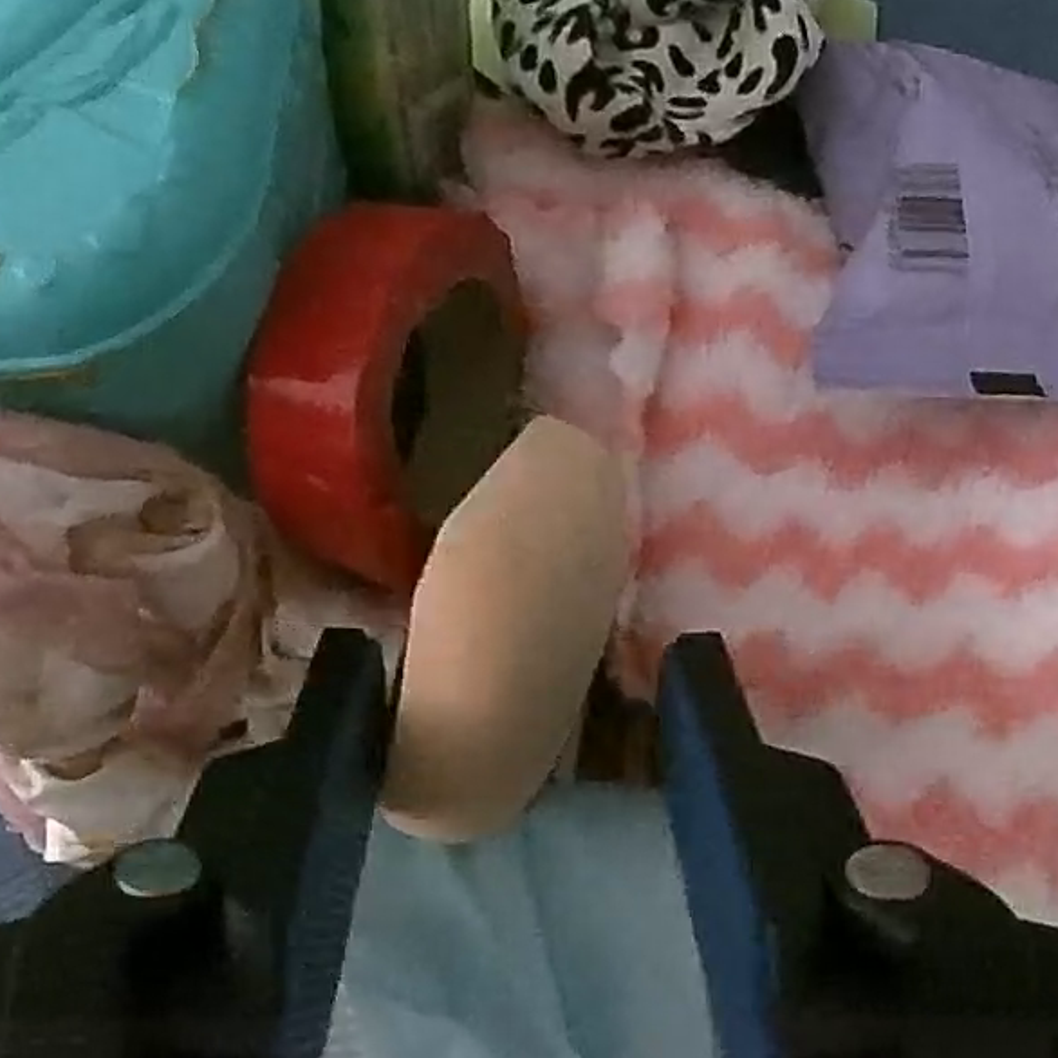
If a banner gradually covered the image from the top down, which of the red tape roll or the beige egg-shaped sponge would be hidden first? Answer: the red tape roll
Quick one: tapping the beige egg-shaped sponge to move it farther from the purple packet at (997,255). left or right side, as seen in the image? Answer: right
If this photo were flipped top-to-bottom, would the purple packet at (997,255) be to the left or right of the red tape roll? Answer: right
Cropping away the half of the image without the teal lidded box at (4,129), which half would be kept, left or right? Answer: left
